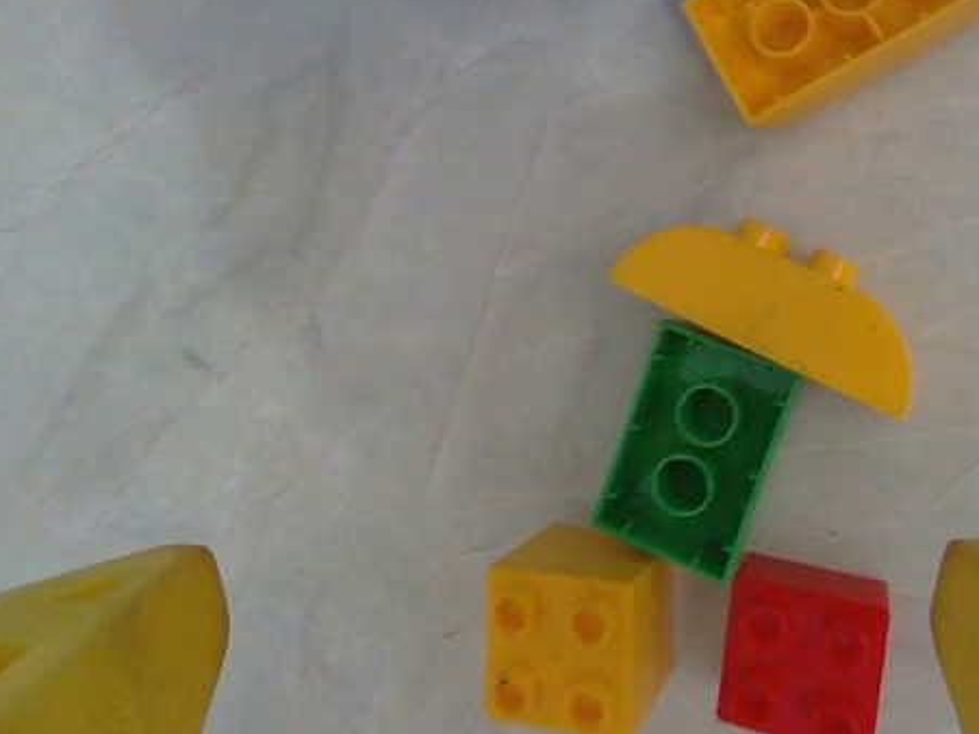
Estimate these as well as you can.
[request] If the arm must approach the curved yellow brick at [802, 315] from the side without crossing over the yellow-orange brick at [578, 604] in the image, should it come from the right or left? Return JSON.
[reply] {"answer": "right"}
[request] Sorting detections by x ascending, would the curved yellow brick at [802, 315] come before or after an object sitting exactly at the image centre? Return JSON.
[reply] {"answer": "after"}
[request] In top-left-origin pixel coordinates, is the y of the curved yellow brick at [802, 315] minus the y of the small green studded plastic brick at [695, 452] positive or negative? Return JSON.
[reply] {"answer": "negative"}
